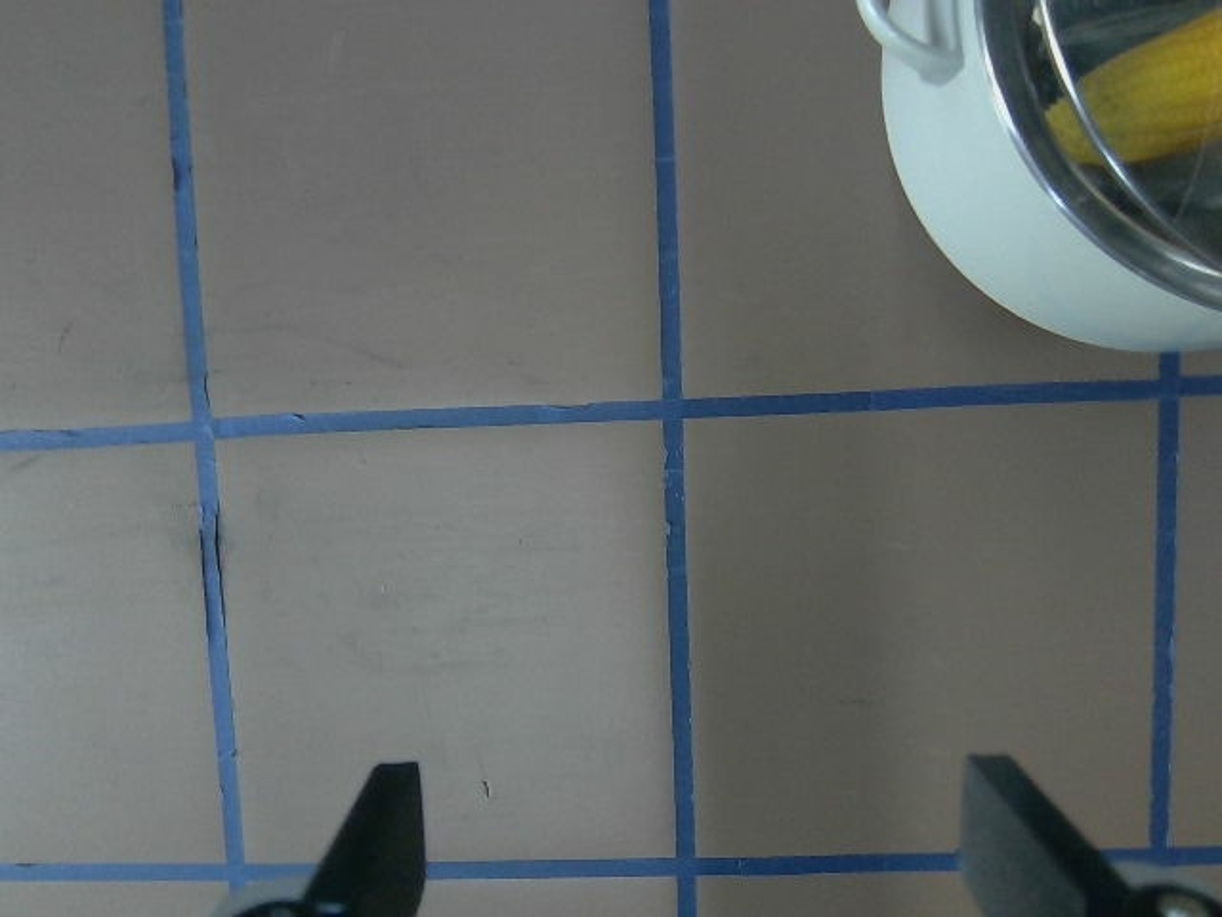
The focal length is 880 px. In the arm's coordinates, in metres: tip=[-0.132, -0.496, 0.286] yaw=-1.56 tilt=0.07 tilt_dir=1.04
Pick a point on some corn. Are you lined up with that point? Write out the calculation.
Corn: pixel (1152, 100)
Where the gripper would land: (674, 535)
Offset right in the image ≈ 0.185 m
Offset up in the image ≈ 0.181 m
Image right, in the arm's axes = (cos(yaw), sin(yaw)) = (cos(-1.56), sin(-1.56)) = (0.011, -1.000)
Image up, in the arm's axes = (-sin(yaw), cos(yaw)) = (1.000, 0.011)
Move = offset right × image right + offset up × image up = 0.185 × (0.011, -1.000) + 0.181 × (1.000, 0.011) = (0.183, -0.183) m
Target = tip + move = (-0.132, -0.496) + (0.183, -0.183) = (0.051, -0.679) m
Distance to move = √(0.183² + (-0.183)²) = 0.259 m
Lined up (within 0.02 m)? 0.259 ≥ 0.02, so no
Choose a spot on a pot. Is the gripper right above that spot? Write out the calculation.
Pot: pixel (1093, 237)
Where the gripper would land: (674, 535)
Offset right in the image ≈ 0.143 m
Offset up in the image ≈ 0.122 m
Image right, in the arm's axes = (cos(yaw), sin(yaw)) = (cos(-1.56), sin(-1.56)) = (0.011, -1.000)
Image up, in the arm's axes = (-sin(yaw), cos(yaw)) = (1.000, 0.011)
Move = offset right × image right + offset up × image up = 0.143 × (0.011, -1.000) + 0.122 × (1.000, 0.011) = (0.124, -0.142) m
Target = tip + move = (-0.132, -0.496) + (0.124, -0.142) = (-0.008, -0.638) m
Distance to move = √(0.124² + (-0.142)²) = 0.189 m
Lined up (within 0.02 m)? 0.189 ≥ 0.02, so no
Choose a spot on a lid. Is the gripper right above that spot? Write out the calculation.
Lid: pixel (1110, 85)
Where the gripper would land: (674, 535)
Offset right in the image ≈ 0.171 m
Offset up in the image ≈ 0.189 m
Image right, in the arm's axes = (cos(yaw), sin(yaw)) = (cos(-1.56), sin(-1.56)) = (0.011, -1.000)
Image up, in the arm's axes = (-sin(yaw), cos(yaw)) = (1.000, 0.011)
Move = offset right × image right + offset up × image up = 0.171 × (0.011, -1.000) + 0.189 × (1.000, 0.011) = (0.191, -0.169) m
Target = tip + move = (-0.132, -0.496) + (0.191, -0.169) = (0.059, -0.665) m
Distance to move = √(0.191² + (-0.169)²) = 0.255 m
Lined up (within 0.02 m)? 0.255 ≥ 0.02, so no
